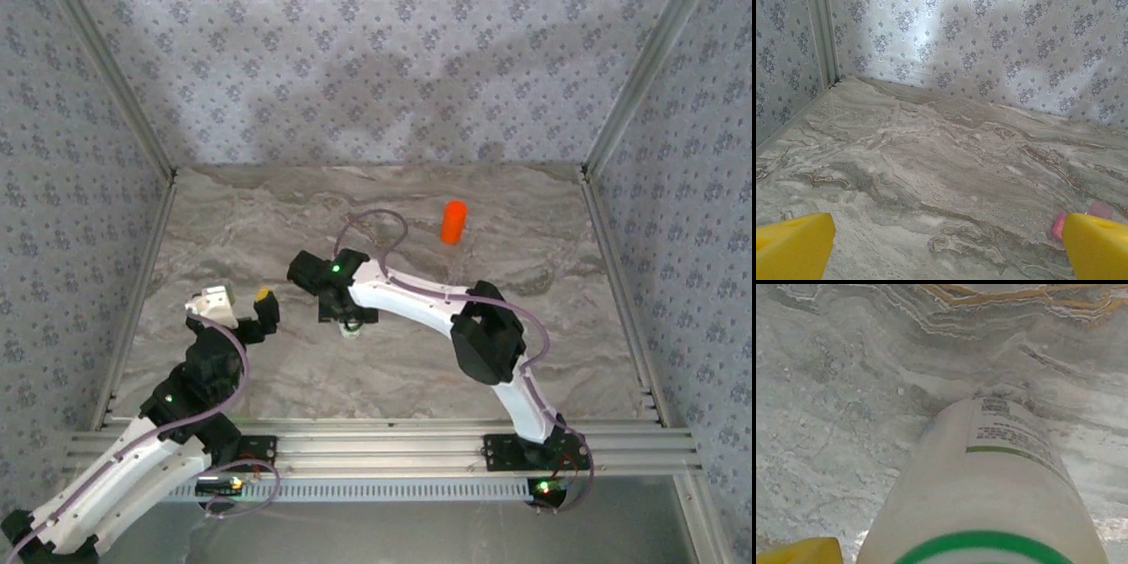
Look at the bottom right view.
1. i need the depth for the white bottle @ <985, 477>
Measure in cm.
8.7 cm.
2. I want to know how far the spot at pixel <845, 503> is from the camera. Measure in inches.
6.9 in.
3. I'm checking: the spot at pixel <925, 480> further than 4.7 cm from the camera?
Yes.
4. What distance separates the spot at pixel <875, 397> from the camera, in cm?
16.4 cm.
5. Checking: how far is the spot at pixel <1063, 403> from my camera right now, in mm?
158 mm.
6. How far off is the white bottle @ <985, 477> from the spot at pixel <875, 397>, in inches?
3.4 in.
